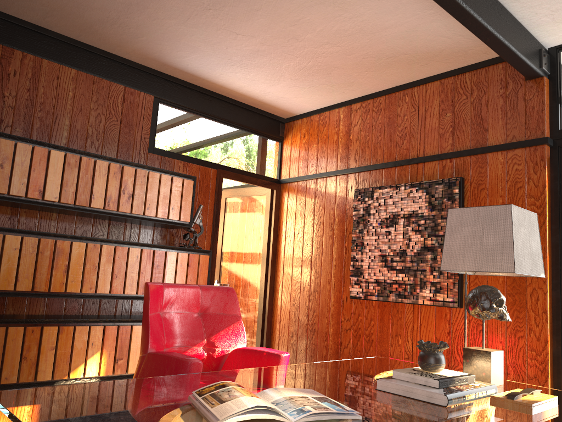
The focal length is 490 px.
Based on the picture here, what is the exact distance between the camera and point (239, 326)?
8.82 feet

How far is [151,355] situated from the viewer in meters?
2.22

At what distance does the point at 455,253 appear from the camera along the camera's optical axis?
6.79 ft

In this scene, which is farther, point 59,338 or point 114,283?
point 114,283

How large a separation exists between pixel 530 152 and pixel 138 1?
2.55 meters

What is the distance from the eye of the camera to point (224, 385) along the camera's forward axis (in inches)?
57.6

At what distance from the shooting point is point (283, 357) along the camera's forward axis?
2.37 meters

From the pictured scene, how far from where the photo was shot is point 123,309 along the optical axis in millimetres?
3541

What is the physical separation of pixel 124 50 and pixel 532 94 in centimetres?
278

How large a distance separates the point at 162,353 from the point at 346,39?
2216 mm

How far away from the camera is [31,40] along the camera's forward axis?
322cm

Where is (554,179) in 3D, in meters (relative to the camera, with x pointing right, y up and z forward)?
(1.66, 0.19, 2.95)

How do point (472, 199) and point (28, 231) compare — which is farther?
point (472, 199)

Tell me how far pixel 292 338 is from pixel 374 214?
53.2 inches

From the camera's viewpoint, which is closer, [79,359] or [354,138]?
[79,359]

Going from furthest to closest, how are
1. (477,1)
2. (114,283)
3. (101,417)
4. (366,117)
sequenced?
(366,117), (114,283), (477,1), (101,417)

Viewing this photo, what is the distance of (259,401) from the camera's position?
1289 mm

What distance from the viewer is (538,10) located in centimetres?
270

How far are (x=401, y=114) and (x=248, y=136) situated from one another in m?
1.42

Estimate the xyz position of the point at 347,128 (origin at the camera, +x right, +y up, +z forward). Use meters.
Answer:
(0.57, 0.70, 4.16)

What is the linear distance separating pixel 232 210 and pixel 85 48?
2102 mm

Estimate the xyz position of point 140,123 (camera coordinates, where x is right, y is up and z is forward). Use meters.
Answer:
(-1.07, 0.67, 3.73)

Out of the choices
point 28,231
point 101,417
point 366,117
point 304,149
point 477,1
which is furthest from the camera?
point 304,149
